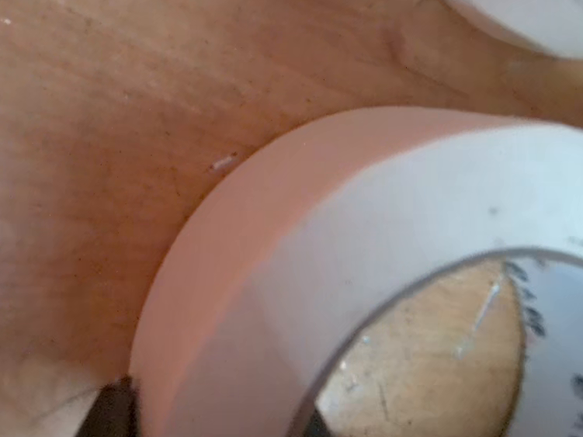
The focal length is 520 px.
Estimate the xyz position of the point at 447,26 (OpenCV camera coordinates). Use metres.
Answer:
(0.034, -0.040, 0.119)

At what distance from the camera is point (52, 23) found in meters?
0.09

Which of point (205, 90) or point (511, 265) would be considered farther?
point (511, 265)

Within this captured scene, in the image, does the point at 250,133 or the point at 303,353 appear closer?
the point at 303,353

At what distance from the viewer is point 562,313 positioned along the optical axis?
0.13 metres

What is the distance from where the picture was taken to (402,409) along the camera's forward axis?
140 mm

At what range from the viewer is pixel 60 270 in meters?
0.10

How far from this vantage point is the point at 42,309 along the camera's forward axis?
10.2cm

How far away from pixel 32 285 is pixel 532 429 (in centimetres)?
11.9

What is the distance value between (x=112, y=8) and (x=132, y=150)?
0.03 metres

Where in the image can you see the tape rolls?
[452,188]

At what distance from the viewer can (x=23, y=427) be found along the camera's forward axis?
0.11m

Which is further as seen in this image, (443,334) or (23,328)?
(443,334)

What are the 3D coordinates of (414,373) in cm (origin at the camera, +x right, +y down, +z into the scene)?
(2.7, 3.3, 13.9)

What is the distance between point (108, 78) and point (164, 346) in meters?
0.05

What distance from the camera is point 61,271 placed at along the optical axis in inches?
4.00

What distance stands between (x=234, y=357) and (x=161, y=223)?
40mm

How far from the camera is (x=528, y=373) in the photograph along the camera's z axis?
148 millimetres
